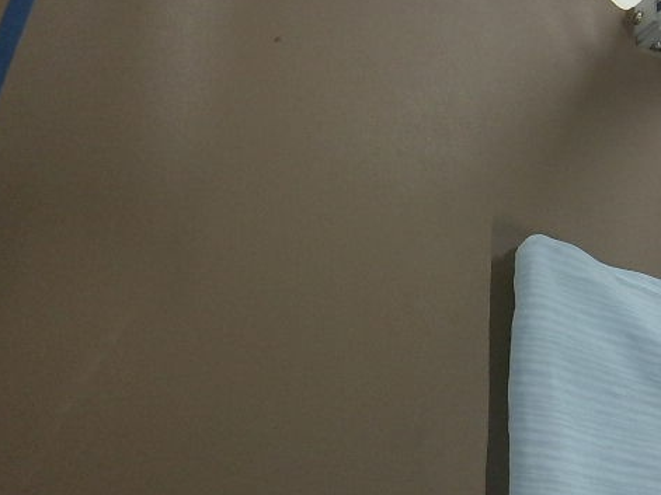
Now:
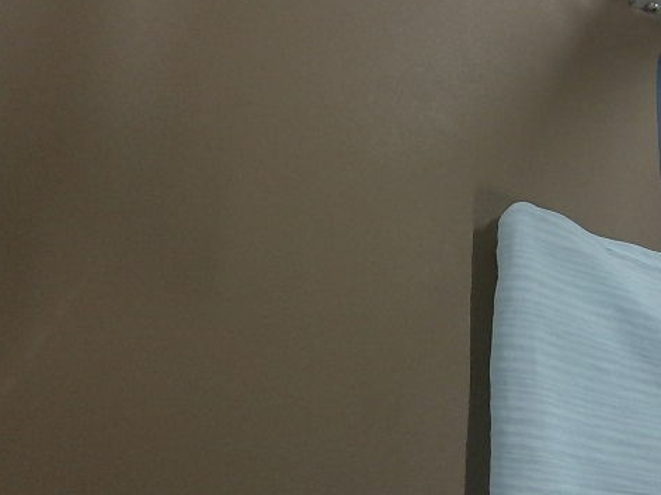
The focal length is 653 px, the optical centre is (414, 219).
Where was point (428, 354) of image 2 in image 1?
[451, 378]
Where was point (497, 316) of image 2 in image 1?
[515, 342]
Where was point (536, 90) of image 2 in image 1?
[550, 126]
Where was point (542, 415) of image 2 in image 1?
[558, 437]
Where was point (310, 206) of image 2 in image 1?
[341, 238]
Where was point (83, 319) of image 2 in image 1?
[135, 345]
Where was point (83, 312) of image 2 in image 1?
[135, 338]
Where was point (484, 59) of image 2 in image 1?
[501, 97]
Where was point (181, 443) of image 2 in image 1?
[224, 462]
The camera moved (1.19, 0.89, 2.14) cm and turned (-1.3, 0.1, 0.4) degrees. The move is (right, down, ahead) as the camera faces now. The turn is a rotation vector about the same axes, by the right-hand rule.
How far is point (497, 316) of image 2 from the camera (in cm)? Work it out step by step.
Match in image 1: (515, 342)
Lens distortion: small
Without the rotation = (515, 342) rotated by (1.3, -0.1, -0.4) degrees = (514, 326)
Shift in x = 514 - 497 = 17 px
Pixels from centre = 514 - 414 = 100 px
Depth = (focal length * move right - pixels from centre * move ahead) / shift = (653 * 1.19 - 100 * 2.14) / 17 = (777.07 - 214) / 17 = 563.07 / 17 = 33.1 cm
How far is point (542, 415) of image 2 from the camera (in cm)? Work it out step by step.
Match in image 1: (558, 437)
Lens distortion: small
Without the rotation = (558, 437) rotated by (1.3, -0.1, -0.4) degrees = (557, 420)
Shift in x = 557 - 542 = 15 px
Pixels from centre = 557 - 414 = 143 px
Depth = (focal length * move right - pixels from centre * move ahead) / shift = (653 * 1.19 - 143 * 2.14) / 15 = (777.07 - 306.02) / 15 = 471.05 / 15 = 31.4 cm
